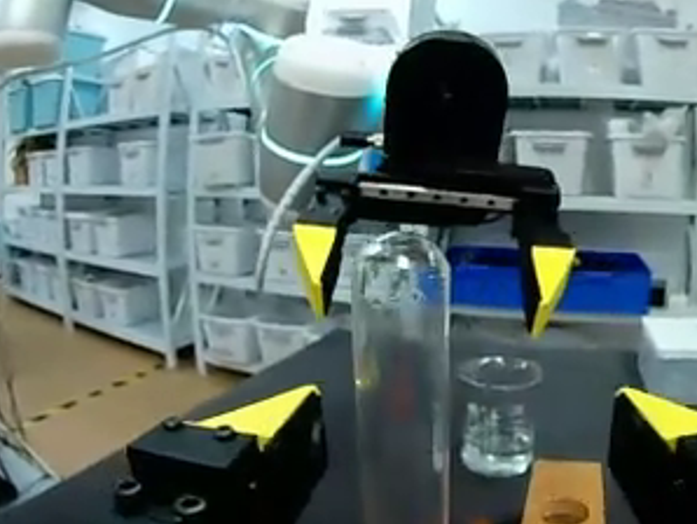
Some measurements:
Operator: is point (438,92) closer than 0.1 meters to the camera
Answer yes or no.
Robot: no
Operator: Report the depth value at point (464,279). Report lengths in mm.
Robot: about 1787 millimeters
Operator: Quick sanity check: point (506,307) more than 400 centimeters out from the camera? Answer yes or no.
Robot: no
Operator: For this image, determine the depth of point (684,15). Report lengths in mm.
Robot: about 1712 millimeters
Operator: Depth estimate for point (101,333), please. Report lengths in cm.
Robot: about 305.9 centimeters
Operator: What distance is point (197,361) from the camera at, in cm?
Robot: about 253.0 centimeters
